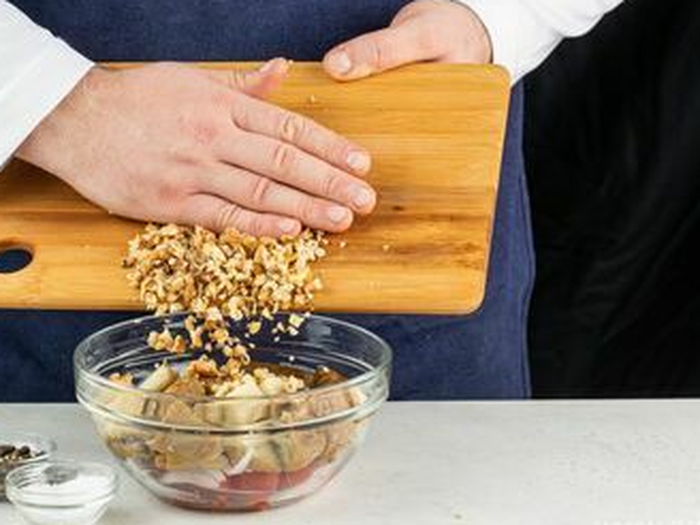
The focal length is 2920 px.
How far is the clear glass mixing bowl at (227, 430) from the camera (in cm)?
156.8
